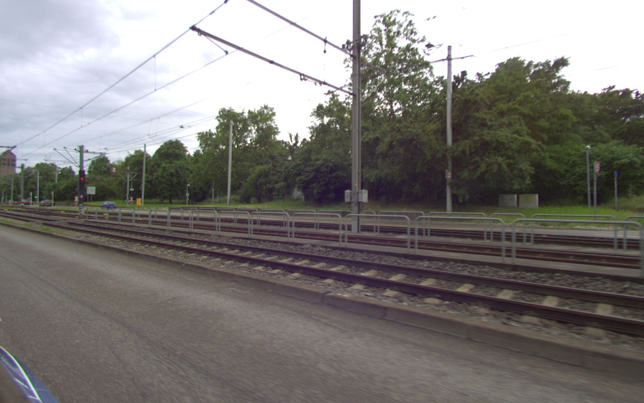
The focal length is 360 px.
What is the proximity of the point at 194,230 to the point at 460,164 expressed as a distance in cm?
1954

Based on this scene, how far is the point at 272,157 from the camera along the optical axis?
53.3m

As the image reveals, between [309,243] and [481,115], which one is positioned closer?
[309,243]

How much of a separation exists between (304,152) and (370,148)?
8.28m

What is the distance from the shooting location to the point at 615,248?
967 centimetres

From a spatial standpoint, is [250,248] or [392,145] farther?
[392,145]

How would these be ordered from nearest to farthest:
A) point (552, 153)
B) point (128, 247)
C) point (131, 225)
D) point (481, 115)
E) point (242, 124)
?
point (128, 247) < point (131, 225) < point (481, 115) < point (552, 153) < point (242, 124)

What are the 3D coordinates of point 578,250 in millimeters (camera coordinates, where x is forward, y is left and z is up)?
(9607, -6619, -1223)

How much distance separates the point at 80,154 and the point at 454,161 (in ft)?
134

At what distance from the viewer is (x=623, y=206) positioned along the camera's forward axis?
2516cm

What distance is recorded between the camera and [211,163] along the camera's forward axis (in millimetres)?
53357

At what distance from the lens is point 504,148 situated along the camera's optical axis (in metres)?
23.2

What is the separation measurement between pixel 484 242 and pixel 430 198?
16728 mm

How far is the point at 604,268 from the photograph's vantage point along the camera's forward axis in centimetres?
647

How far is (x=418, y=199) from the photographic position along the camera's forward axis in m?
28.3

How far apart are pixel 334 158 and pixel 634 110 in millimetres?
33834

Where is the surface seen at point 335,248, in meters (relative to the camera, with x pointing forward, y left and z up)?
(10.13, -0.38, -1.26)

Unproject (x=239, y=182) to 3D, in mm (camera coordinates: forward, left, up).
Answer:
(53485, 12327, 2673)

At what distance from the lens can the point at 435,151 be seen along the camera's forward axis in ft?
79.9

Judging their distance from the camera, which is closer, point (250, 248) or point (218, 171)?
point (250, 248)

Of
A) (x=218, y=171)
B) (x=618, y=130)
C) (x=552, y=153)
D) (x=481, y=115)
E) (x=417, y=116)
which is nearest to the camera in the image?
(x=481, y=115)

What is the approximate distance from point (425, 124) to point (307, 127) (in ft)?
73.8

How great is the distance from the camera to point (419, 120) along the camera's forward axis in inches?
1056
